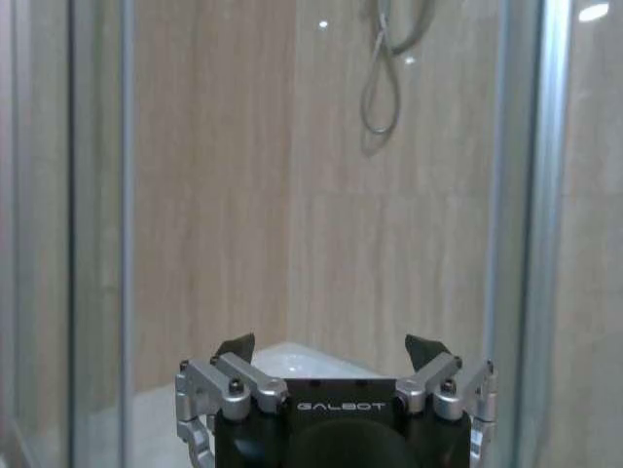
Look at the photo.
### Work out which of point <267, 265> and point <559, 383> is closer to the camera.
Point <559, 383>.

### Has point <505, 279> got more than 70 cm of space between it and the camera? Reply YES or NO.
NO.

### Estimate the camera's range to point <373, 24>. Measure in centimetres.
102.7 cm.

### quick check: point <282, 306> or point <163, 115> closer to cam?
Point <163, 115>.

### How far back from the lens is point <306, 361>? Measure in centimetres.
109.3 cm.

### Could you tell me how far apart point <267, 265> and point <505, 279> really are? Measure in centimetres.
81.4 cm.

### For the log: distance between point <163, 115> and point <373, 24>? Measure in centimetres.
67.8 cm.

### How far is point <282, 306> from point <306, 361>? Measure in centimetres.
18.7 cm.

